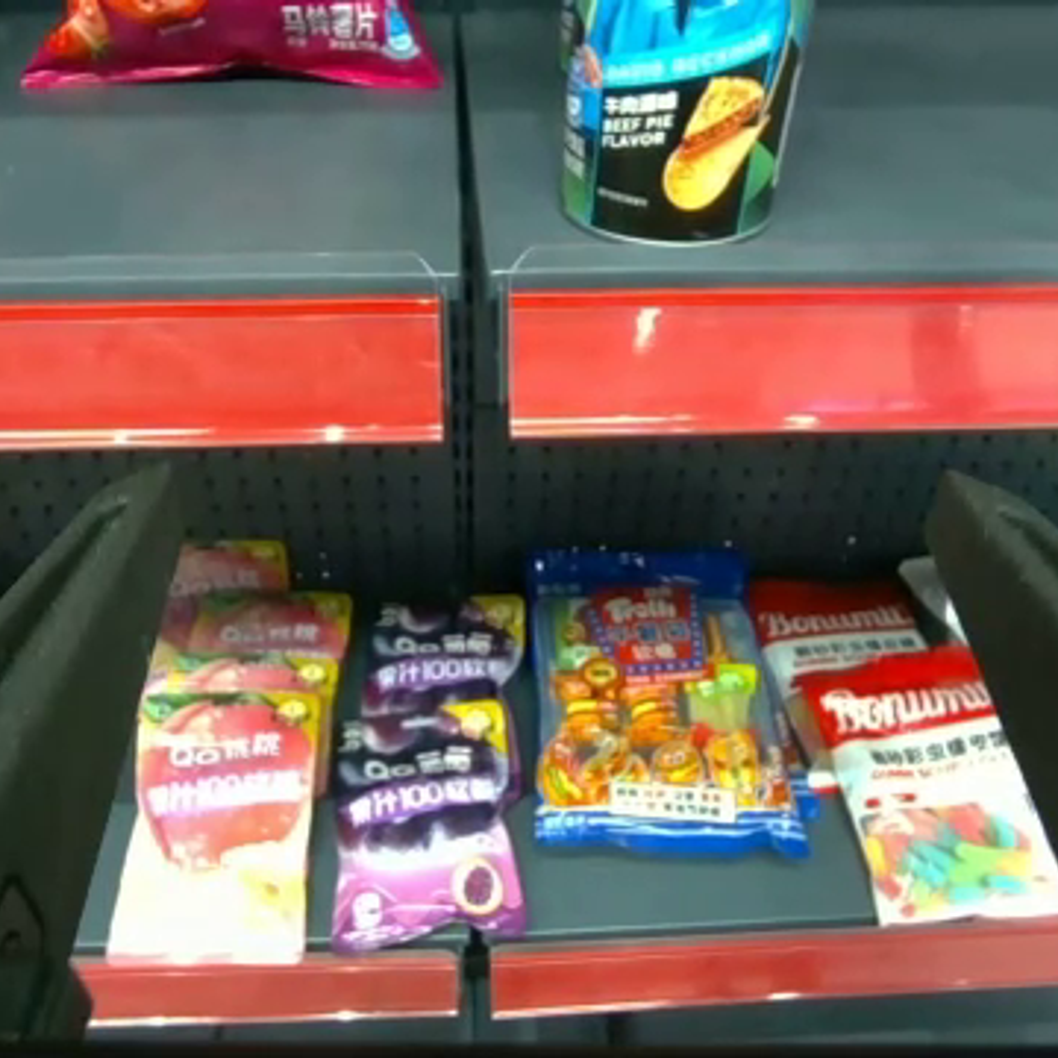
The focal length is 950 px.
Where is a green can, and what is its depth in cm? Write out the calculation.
Pixel: (683, 119)
Edge pixels: (565, 121), (786, 121)
Size in the image = 786 - 565 = 221 px
Physical size: about 6.1 cm
Depth = focal length * physical size / size in the image = 950 * 6.1 / 221 = 26.2 cm
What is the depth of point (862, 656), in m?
0.652
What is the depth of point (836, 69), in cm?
40.6
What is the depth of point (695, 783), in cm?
57.8
